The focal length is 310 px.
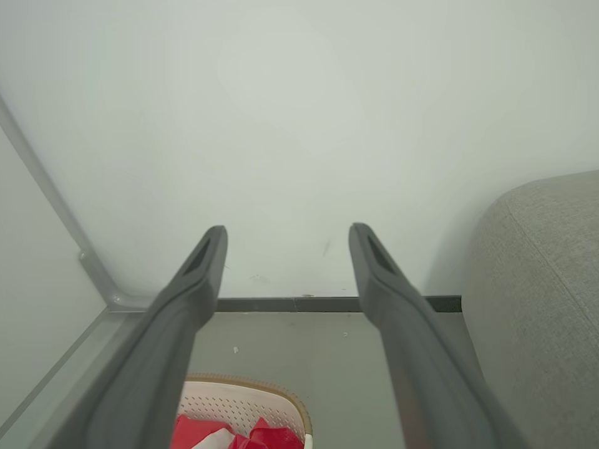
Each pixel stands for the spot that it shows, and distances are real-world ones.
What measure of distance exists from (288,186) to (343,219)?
12.3 cm

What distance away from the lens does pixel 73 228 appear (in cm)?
71.4

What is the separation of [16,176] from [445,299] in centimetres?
94.8

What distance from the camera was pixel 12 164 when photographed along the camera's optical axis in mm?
588

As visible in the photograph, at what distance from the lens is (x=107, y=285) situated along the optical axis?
0.777 meters

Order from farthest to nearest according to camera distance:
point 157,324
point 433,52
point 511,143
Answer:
1. point 511,143
2. point 433,52
3. point 157,324

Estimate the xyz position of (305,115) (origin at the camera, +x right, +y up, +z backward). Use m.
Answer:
(0.010, 0.177, -0.503)

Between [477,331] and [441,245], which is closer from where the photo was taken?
[477,331]

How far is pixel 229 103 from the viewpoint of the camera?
511 mm

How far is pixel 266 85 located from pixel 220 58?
8.2 cm

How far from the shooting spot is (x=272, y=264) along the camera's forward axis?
70.3 cm

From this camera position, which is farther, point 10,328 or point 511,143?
point 10,328

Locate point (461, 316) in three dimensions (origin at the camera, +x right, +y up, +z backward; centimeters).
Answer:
(34.2, -19.5, -68.2)

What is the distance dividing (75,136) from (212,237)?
2.239 ft

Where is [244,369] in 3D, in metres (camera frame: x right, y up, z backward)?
(-0.120, -0.317, -0.667)

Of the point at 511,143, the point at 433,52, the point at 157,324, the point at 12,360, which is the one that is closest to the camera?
the point at 157,324

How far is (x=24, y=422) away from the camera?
57.3 centimetres

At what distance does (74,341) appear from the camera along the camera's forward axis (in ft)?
2.280

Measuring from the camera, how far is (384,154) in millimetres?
519

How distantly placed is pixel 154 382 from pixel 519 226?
0.436 metres

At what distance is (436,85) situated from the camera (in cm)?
44.9

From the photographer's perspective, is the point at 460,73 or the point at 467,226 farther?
the point at 467,226

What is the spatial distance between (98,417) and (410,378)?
6.0 cm
